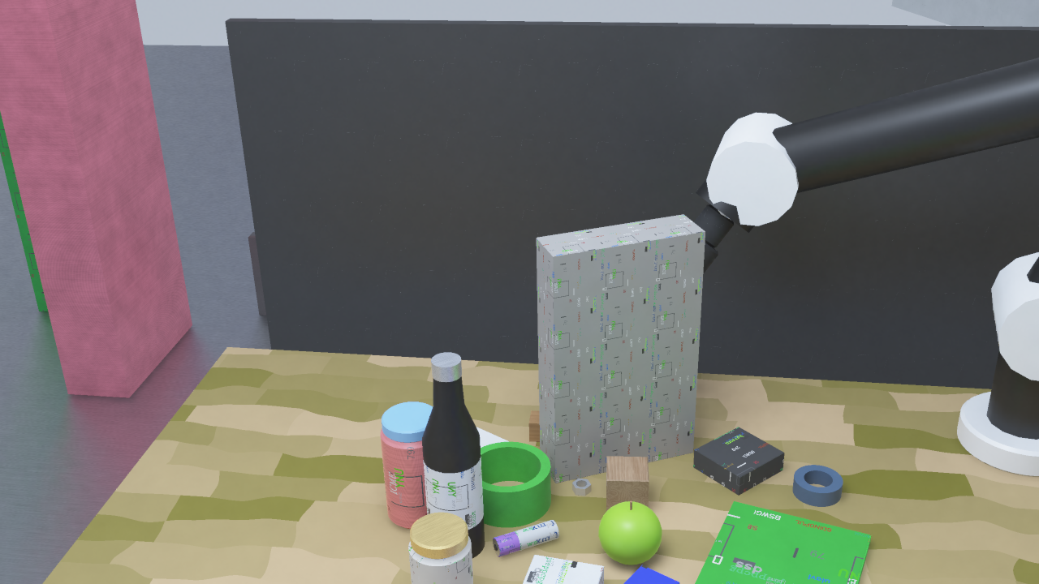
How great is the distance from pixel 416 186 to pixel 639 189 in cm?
33.0

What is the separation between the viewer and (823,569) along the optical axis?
113.8 centimetres

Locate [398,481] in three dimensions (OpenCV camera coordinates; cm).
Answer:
(-13.1, 20.5, 119.9)

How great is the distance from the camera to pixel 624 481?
4.022 feet

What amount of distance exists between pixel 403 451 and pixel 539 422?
23.9cm

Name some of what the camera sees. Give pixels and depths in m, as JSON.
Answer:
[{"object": "box", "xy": [739, 460], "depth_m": 1.288}]

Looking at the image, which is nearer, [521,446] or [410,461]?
[410,461]

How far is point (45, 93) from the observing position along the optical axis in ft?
7.70

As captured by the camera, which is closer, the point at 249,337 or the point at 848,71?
the point at 848,71

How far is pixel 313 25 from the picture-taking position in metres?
1.57

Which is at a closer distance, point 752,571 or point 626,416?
point 752,571

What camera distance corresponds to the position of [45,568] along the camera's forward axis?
2.13 metres

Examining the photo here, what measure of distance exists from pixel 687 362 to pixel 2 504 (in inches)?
65.97

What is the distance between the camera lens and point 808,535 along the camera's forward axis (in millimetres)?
1187

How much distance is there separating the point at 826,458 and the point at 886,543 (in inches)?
6.27

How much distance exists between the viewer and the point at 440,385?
110.2cm

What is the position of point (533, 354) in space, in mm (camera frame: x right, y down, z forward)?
(22, 99, 1753)

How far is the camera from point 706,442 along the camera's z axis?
1.37 metres
